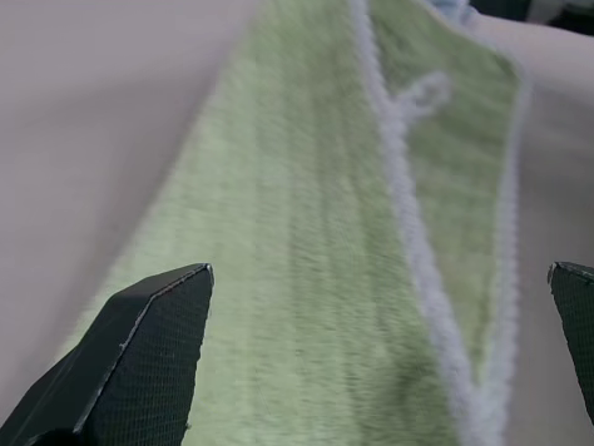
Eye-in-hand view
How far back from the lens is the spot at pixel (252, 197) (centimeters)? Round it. 20 cm.
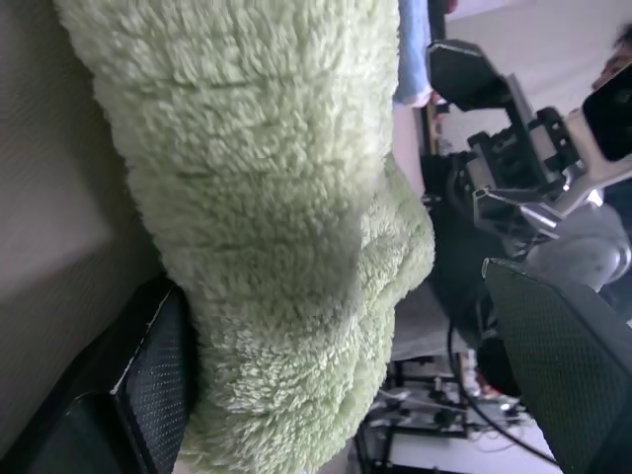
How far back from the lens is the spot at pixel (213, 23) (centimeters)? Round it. 6 cm.
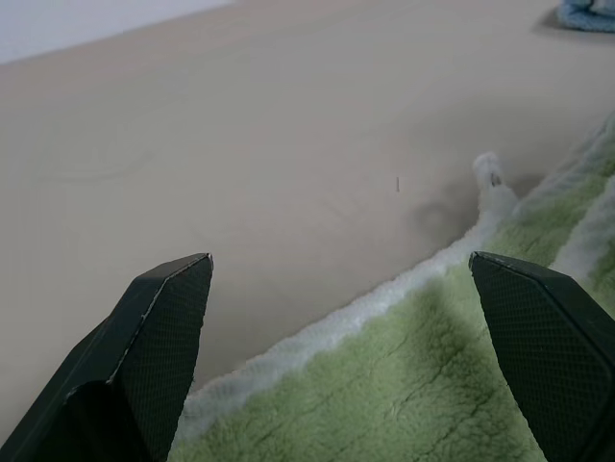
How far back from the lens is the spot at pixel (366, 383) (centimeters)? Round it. 10 cm.
